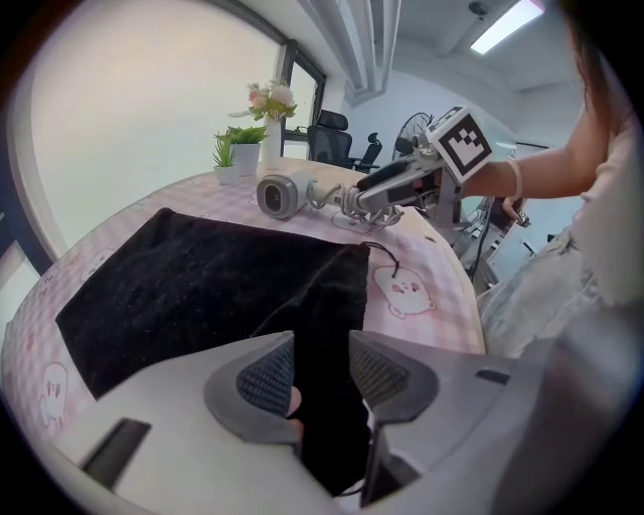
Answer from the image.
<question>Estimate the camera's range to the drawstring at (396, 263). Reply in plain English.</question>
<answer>Estimated at 211 millimeters.</answer>
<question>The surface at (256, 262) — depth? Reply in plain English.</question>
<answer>158 millimeters or so.</answer>
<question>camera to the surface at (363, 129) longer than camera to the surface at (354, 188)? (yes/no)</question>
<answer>yes</answer>
